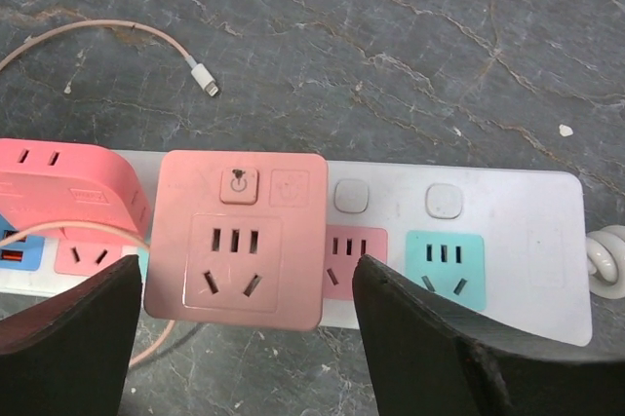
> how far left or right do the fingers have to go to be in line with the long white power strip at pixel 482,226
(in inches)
4.1 inches right
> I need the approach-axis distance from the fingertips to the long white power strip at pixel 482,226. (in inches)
1.3 inches
